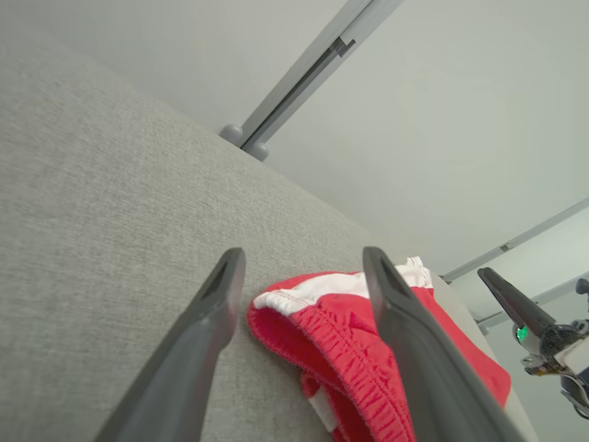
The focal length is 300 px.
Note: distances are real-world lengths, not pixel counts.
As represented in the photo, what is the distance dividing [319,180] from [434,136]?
11.85 inches

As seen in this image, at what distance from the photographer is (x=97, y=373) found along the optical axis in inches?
4.43

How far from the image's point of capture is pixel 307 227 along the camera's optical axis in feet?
1.123

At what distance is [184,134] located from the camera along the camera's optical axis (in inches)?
11.03

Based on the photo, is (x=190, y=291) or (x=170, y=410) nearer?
(x=170, y=410)

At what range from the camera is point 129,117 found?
0.767ft

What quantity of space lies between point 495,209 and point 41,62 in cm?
116.0

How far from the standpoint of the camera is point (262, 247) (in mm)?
245

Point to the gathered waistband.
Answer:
(341,344)

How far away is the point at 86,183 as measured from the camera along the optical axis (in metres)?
0.164

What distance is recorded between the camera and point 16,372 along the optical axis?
0.317 ft

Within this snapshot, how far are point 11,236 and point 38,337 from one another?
44mm

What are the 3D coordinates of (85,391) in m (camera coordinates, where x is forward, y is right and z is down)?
(0.106, -0.075, 0.061)

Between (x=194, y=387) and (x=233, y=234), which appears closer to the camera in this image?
(x=194, y=387)

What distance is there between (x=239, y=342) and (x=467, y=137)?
0.801 meters

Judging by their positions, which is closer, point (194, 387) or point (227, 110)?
point (194, 387)

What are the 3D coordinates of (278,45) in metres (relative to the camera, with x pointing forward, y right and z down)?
(0.536, -0.026, -0.307)

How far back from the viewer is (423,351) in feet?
0.210
